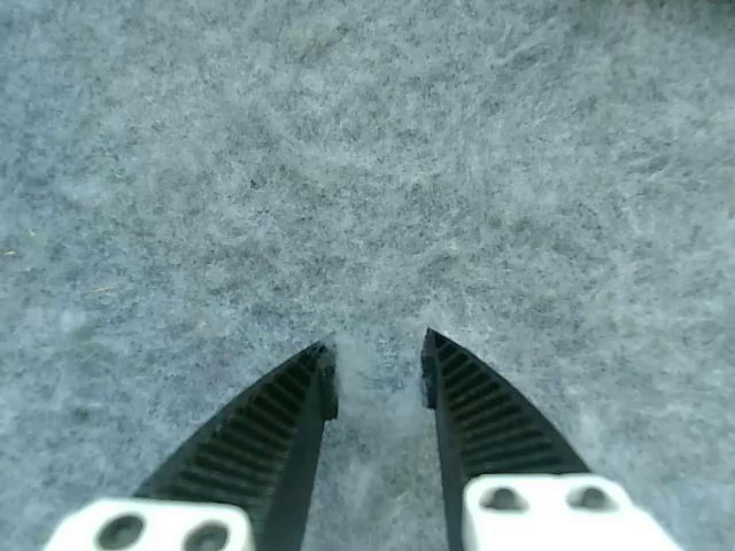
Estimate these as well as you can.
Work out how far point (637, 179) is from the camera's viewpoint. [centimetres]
Close to 12.9 cm.
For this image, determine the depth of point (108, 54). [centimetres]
Roughly 14.1 cm.
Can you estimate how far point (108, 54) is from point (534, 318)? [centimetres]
~13.2 cm
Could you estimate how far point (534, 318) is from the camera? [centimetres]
It's roughly 12.7 cm from the lens.
